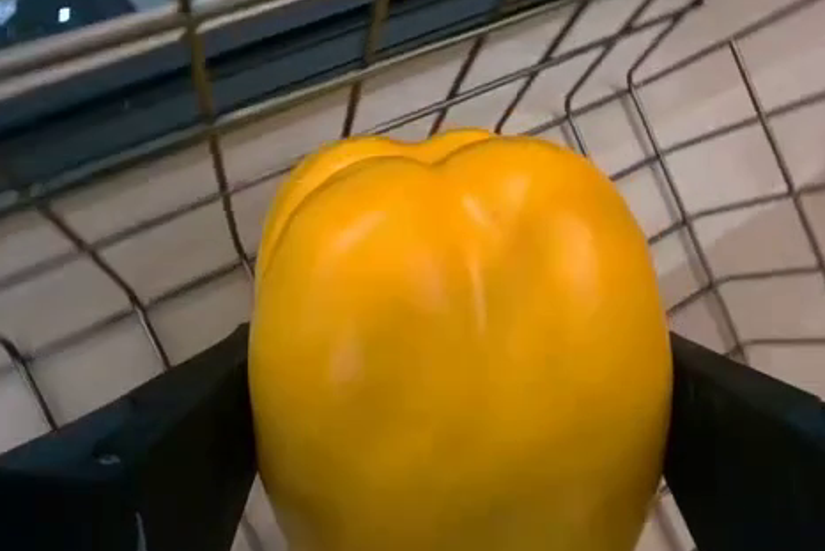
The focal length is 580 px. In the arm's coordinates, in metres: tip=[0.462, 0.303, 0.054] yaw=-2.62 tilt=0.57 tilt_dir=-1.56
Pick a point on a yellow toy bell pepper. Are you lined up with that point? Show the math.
Yellow toy bell pepper: pixel (455, 344)
Where the gripper would land: (461, 352)
Gap right in the picture ≈ -0.010 m
Gap up in the picture ≈ 0.002 m
Picture right, in the arm's axes = (cos(yaw), sin(yaw)) = (cos(-2.62), sin(-2.62)) = (-0.867, -0.498)
Picture up, in the arm's axes = (-sin(yaw), cos(yaw)) = (0.498, -0.867)
Move = gap right × picture right + gap up × picture up = -0.010 × (-0.867, -0.498) + 0.002 × (0.498, -0.867) = (0.010, 0.003) m
Goal = tip + move = (0.462, 0.303) + (0.010, 0.003) = (0.472, 0.306) m
Length of the move = √(0.010² + 0.003²) = 0.010 m
Lined up (within 0.02 m)? 0.010 < 0.02, so yes
